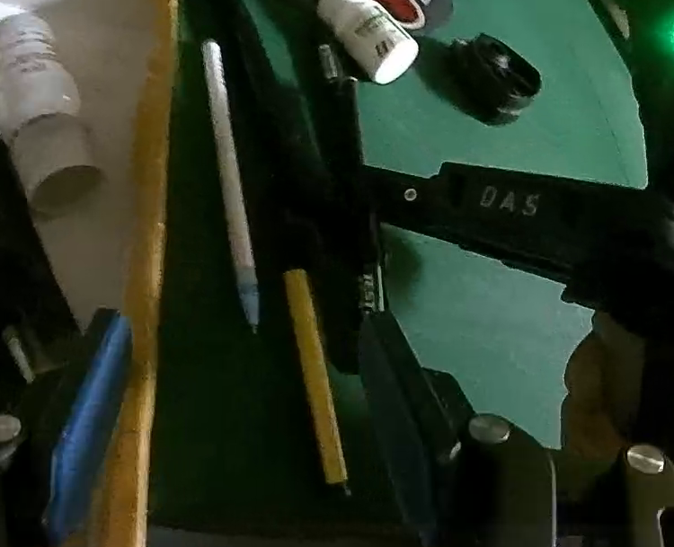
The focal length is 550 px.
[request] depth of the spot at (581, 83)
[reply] around 447 mm
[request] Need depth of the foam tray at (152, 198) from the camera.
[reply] around 153 mm
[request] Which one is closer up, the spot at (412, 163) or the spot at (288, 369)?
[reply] the spot at (288, 369)
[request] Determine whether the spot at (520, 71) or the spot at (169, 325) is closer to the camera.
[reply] the spot at (169, 325)
